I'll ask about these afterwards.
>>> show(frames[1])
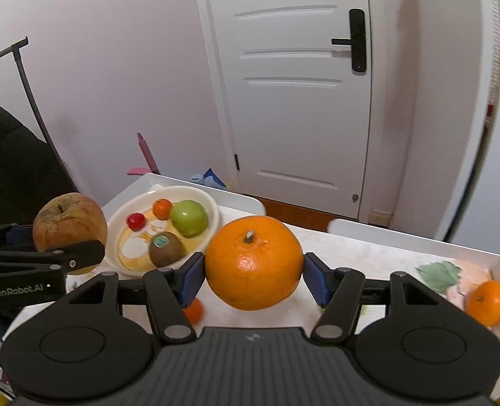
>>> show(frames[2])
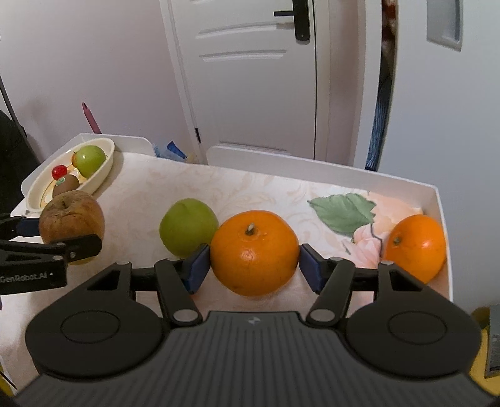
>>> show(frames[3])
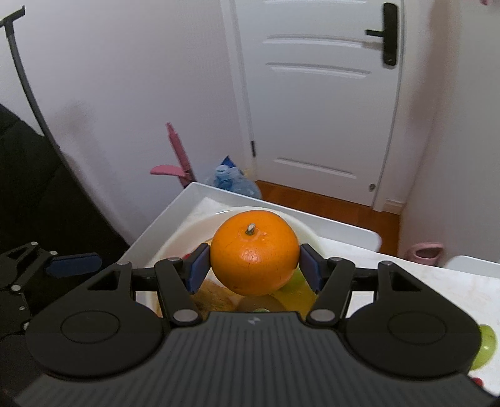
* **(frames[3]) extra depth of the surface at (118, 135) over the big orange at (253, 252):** 53.6 centimetres
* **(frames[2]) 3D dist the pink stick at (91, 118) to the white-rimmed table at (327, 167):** 65.0 centimetres
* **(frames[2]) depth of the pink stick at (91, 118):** 52.9 centimetres
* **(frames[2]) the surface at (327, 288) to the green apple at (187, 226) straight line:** 13.2 centimetres
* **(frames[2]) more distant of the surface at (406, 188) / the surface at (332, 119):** the surface at (332, 119)
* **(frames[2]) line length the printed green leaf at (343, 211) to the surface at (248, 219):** 12.8 centimetres
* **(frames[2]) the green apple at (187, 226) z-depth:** 17.8 centimetres
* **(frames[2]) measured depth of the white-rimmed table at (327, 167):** 23.0 centimetres
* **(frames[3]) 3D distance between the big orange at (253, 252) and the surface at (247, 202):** 18.7 centimetres
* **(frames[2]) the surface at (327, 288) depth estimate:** 7.2 centimetres
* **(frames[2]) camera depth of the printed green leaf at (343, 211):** 22.1 centimetres
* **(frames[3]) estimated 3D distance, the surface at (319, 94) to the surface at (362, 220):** 72.8 centimetres
